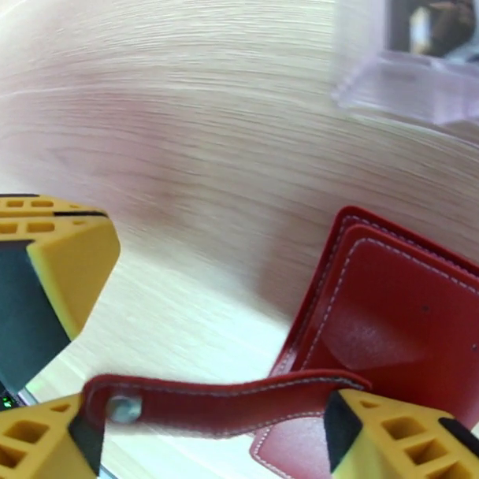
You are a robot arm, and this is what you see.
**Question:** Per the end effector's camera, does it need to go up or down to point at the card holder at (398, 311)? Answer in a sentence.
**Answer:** Aiming the end effector at the card holder at (398, 311) requires, in the camera image, a move up.

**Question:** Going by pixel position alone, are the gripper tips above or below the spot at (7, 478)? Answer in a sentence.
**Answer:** In the shot, the gripper tips are above the spot at (7, 478).

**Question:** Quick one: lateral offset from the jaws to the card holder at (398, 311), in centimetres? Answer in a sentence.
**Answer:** The arm's lateral step to align the jaws with the card holder at (398, 311) is 5.2 centimeters right.

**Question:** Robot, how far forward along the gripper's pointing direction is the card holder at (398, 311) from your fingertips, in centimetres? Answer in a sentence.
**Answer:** The approach-axis offset between the TCP and the card holder at (398, 311) is 0.7 centimeters.

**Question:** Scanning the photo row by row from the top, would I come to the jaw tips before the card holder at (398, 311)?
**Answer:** No.

